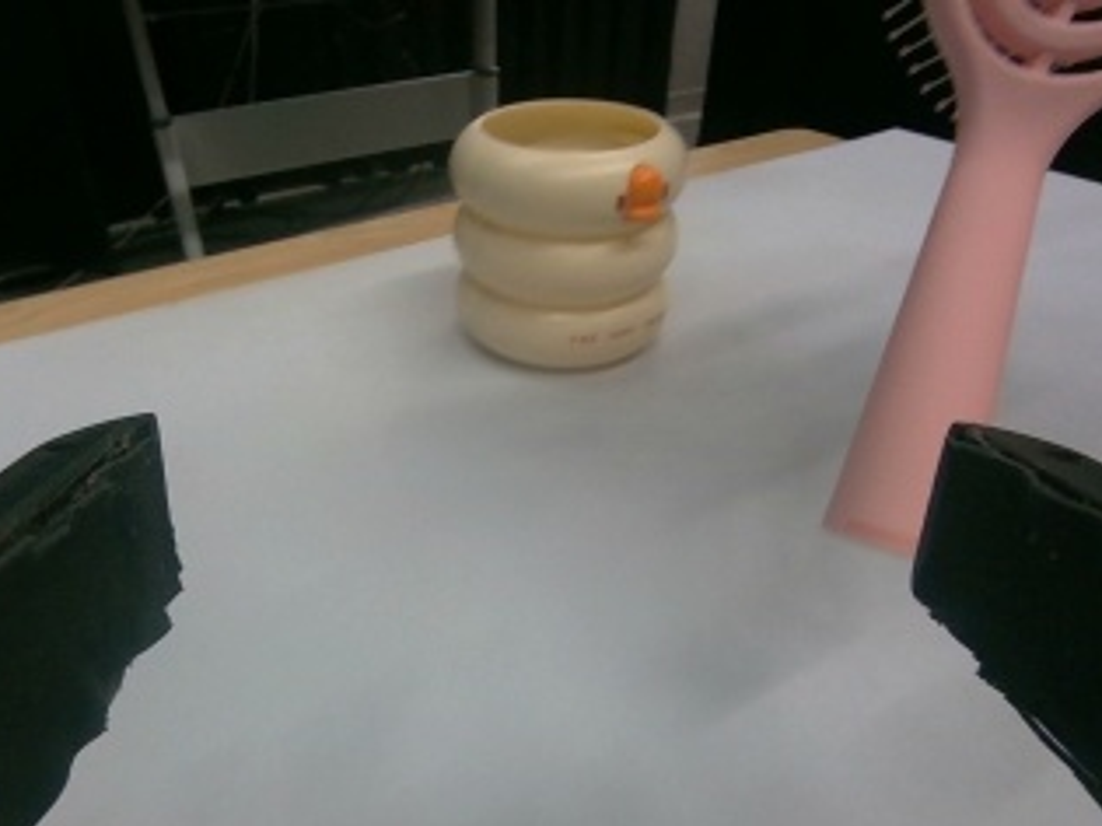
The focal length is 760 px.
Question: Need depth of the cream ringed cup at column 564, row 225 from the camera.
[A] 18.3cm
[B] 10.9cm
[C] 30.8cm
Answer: C

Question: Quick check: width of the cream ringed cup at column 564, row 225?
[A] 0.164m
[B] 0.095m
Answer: B

